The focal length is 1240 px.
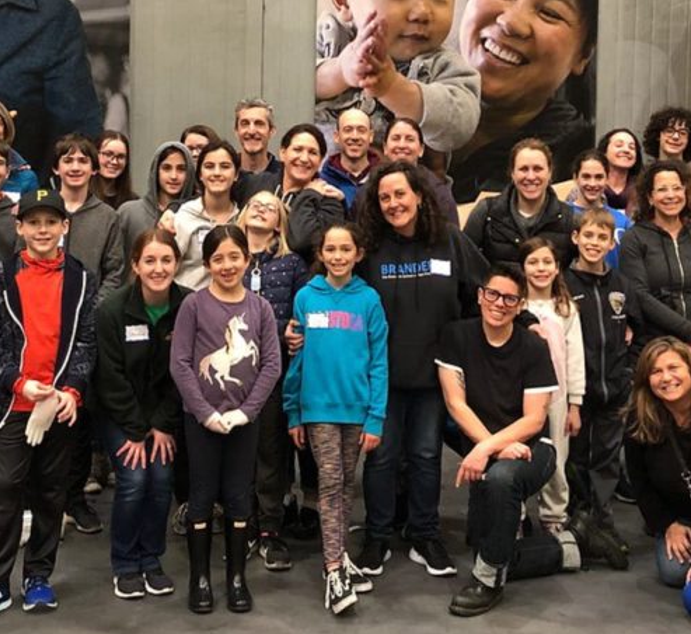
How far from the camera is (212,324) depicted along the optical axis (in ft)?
15.2

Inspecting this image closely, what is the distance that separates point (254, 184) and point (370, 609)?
2135 mm

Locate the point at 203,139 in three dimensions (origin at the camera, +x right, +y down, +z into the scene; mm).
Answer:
(-732, -916, 6343)

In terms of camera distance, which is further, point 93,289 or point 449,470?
point 449,470

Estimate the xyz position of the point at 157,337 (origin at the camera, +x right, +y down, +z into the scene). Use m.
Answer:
(-0.72, 0.08, 4.74)

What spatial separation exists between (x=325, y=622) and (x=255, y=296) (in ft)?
4.01

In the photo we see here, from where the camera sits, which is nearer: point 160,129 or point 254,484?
point 254,484

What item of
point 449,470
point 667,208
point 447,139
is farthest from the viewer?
point 447,139

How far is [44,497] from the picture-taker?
181 inches

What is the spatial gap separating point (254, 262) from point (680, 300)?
1946mm

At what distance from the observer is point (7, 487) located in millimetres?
4471

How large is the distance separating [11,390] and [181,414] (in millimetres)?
672

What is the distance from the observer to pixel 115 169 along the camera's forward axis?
6359 mm

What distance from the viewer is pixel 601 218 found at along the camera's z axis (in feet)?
17.7

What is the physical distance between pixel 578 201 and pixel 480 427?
67.7 inches

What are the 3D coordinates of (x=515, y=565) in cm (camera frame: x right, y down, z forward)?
(67, 98, 506)

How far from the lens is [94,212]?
223 inches

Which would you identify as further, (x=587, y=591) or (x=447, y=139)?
(x=447, y=139)

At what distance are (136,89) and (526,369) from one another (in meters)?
5.75

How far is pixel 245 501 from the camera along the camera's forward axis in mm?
4738

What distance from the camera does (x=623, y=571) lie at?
5.23 m

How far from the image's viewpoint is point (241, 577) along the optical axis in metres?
4.73

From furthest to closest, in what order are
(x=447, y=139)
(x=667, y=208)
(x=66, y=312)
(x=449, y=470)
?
(x=447, y=139) → (x=449, y=470) → (x=667, y=208) → (x=66, y=312)
